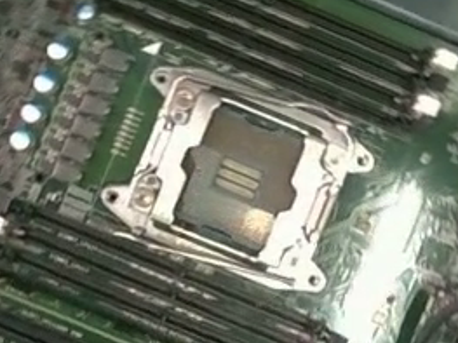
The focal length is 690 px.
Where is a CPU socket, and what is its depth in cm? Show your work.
Pixel: (241, 169)
Edge pixels: (150, 141), (330, 214)
Apparent size = √((330 - 150)² + (214 - 141)²) = 194 px
Actual size ≈ 8.4 cm
Depth = focal length × actual size / apparent size = 690 × 8.4 / 194 = 29.9 cm
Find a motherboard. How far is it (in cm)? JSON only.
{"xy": [190, 178], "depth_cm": 29.6}
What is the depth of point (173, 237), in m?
0.30
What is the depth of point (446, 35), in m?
0.29
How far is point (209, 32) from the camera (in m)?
0.30
